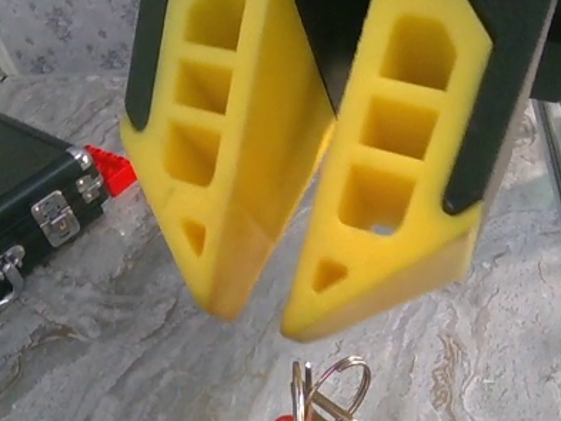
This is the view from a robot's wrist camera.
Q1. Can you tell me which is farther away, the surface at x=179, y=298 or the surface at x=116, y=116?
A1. surface at x=116, y=116

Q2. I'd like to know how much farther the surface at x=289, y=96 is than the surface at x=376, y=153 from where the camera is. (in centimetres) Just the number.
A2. 2.2

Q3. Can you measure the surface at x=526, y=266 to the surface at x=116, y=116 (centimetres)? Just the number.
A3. 44.9

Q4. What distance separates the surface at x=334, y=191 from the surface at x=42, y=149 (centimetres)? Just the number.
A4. 42.1

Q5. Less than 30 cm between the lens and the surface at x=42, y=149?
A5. no

